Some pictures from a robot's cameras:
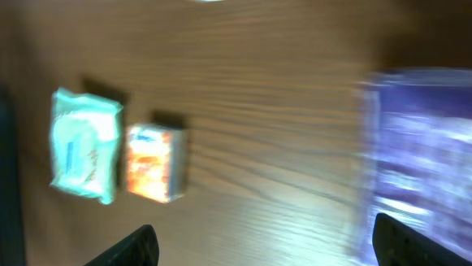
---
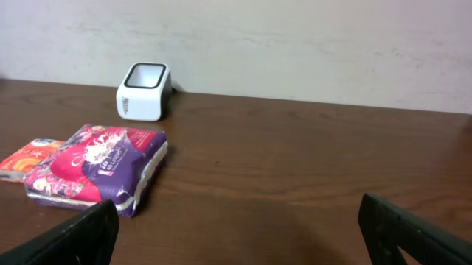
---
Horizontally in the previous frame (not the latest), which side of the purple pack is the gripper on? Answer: left
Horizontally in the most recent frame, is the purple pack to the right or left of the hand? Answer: left
